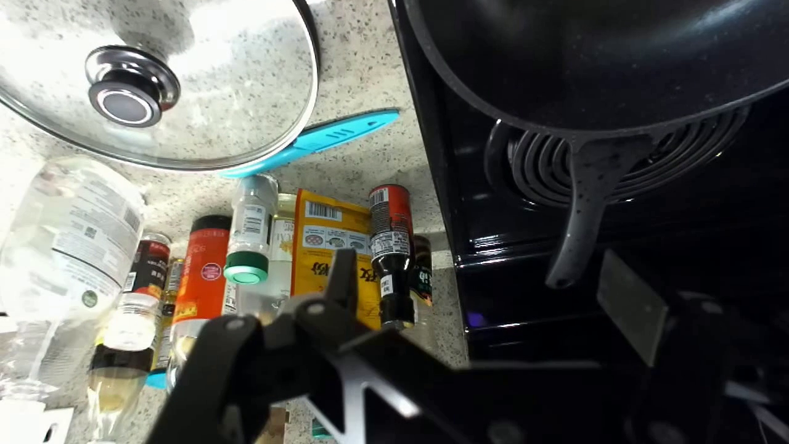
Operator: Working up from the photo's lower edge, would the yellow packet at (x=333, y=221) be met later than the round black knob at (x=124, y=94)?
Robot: no
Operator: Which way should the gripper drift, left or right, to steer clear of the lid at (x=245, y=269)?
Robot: right
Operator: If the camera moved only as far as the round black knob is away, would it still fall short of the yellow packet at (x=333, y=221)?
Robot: yes
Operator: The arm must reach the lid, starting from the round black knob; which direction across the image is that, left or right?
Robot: right
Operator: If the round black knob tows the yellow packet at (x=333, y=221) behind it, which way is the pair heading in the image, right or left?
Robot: left
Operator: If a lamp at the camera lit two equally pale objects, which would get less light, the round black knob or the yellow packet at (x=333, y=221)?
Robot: the yellow packet
